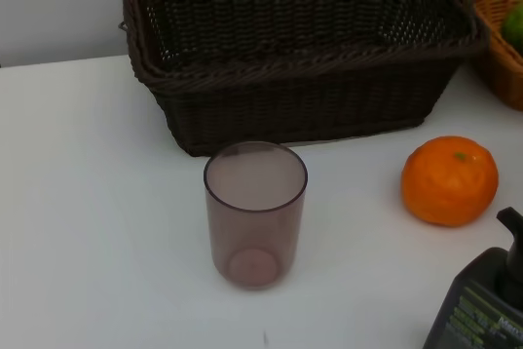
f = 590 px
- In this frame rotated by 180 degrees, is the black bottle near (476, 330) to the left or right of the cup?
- left
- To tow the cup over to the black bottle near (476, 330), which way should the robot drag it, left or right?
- right
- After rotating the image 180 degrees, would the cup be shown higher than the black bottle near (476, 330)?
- no
